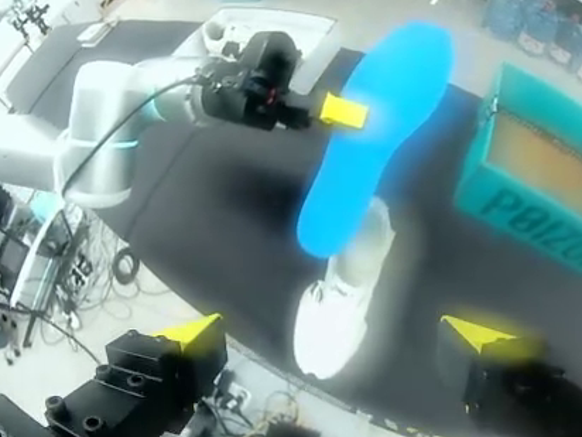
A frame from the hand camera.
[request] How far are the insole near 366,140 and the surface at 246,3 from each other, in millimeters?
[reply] 2691 mm
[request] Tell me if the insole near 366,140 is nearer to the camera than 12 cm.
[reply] no
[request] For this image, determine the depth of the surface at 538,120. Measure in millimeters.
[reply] 467 mm
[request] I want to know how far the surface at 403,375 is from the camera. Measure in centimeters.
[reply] 41.7 cm
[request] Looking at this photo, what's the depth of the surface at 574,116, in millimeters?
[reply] 382 mm
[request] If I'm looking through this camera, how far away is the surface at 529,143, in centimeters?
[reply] 49.4 cm
